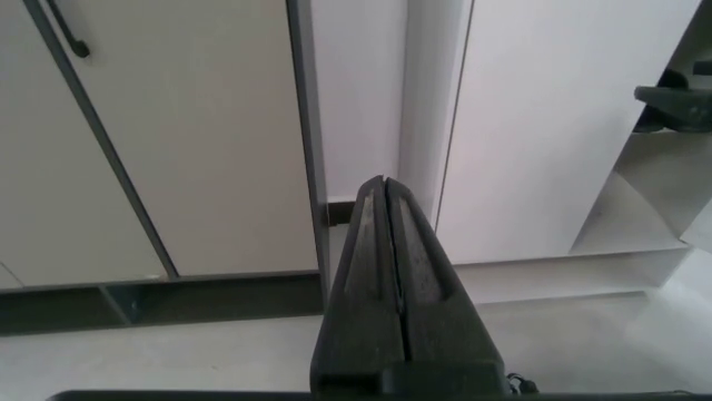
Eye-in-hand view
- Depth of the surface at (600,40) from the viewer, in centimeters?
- 37.1 cm.
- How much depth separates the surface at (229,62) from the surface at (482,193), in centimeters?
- 12.7 cm.
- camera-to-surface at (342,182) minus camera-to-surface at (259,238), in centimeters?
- 25.3 cm.
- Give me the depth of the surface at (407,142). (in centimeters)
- 61.7 cm.
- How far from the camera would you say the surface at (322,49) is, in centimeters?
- 60.1 cm.
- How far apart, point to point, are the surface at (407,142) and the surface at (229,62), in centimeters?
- 33.7 cm.
